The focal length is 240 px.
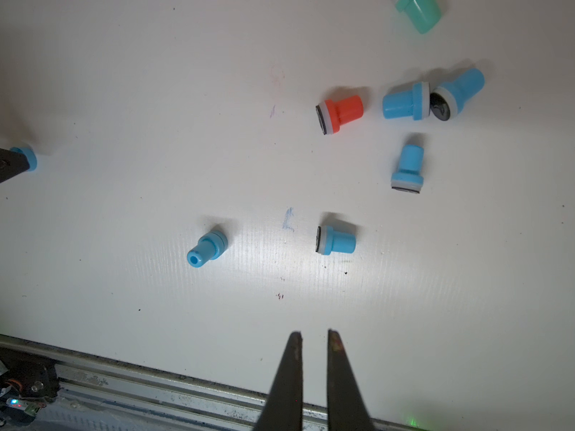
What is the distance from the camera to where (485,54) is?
0.565 ft

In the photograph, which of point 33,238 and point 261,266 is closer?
point 261,266

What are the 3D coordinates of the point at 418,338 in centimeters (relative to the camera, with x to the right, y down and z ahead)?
(14.0, 12.2, 24.4)

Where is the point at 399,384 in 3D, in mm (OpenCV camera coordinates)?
(127, 179, 264)

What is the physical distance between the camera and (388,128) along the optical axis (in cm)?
20.2

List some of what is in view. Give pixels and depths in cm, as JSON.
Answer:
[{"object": "red plastic stamp", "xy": [339, 113], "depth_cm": 19.4}, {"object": "upright blue stamp", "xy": [207, 248], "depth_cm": 24.9}]

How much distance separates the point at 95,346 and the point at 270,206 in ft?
1.042

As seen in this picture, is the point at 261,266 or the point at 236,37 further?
the point at 261,266

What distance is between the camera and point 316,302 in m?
0.263

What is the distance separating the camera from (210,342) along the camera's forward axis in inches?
12.23

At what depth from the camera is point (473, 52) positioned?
0.174 m

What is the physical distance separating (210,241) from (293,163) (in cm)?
11.2

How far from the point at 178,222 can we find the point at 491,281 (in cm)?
32.4

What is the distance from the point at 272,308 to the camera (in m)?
0.277

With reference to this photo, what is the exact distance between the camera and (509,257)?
203 mm

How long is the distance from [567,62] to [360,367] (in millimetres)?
321

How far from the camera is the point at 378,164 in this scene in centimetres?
21.2

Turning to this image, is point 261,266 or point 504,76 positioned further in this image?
point 261,266
